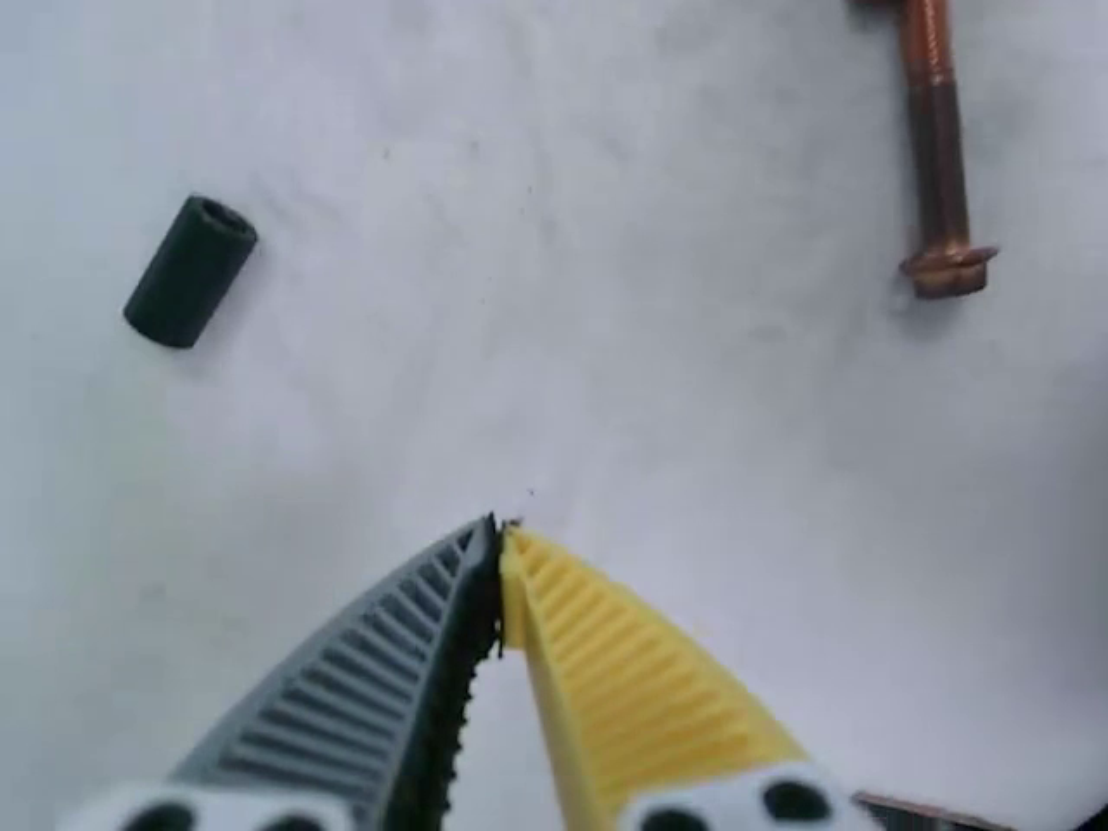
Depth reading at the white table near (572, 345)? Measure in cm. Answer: 21.3 cm
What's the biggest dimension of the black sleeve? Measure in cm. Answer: 4.2 cm
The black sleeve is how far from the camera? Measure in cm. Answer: 20.7 cm
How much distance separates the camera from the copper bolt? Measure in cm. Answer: 18.2 cm
